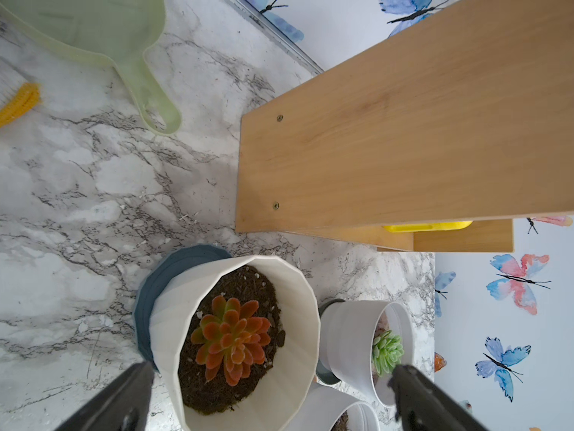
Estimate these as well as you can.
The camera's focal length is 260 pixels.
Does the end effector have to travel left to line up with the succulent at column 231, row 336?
Yes.

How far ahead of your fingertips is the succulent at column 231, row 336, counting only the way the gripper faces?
0.085 metres in the pointing direction.

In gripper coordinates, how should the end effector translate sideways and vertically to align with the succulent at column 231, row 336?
You'd move 0.032 metres to the left and 0.074 metres down.

